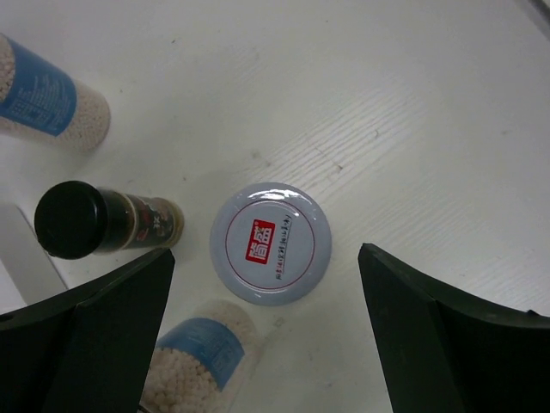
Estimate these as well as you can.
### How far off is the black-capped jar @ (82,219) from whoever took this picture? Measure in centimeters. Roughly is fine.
It's about 17 cm away.

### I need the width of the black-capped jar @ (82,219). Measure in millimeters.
The black-capped jar @ (82,219): about 34 mm.

